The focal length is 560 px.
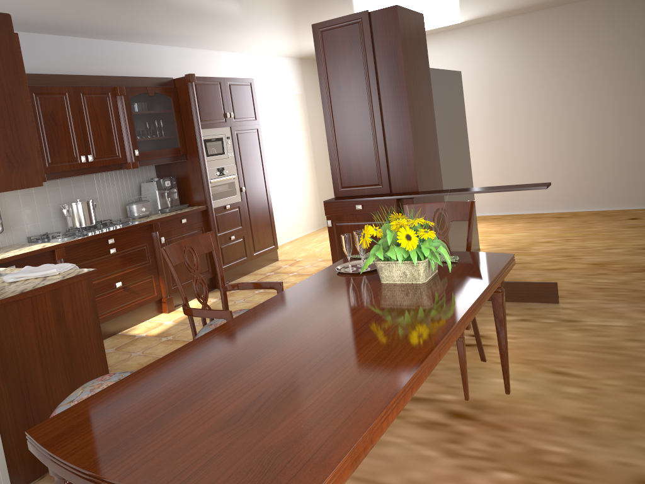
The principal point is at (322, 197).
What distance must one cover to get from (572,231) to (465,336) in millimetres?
2961

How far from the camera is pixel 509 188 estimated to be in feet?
12.2

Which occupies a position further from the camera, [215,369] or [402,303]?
[402,303]

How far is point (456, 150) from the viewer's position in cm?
511

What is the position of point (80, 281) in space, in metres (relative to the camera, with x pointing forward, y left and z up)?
(2.69, 1.16, -0.40)

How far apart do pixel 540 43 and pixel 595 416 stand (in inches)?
212

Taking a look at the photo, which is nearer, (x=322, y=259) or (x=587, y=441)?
(x=587, y=441)

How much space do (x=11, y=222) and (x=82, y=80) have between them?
122cm

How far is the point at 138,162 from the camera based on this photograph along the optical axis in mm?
4698

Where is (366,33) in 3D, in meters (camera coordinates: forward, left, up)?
(4.22, -0.34, 1.24)

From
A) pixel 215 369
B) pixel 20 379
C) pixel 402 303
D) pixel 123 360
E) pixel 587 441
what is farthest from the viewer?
pixel 123 360

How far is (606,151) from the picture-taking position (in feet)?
21.5

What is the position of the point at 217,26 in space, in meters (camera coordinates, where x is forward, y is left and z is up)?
(5.18, 0.98, 1.59)

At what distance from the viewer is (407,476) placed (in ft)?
6.95

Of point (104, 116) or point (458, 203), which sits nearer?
point (458, 203)

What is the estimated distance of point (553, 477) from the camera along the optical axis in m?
2.00

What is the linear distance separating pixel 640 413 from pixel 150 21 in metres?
4.30

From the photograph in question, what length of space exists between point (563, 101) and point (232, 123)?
3974 mm

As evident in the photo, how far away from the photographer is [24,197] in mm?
4353

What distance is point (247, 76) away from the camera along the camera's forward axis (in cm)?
687

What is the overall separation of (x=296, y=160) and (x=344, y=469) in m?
6.81

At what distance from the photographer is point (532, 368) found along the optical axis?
9.38ft

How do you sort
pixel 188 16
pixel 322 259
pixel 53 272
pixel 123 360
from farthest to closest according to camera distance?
pixel 322 259 → pixel 188 16 → pixel 123 360 → pixel 53 272
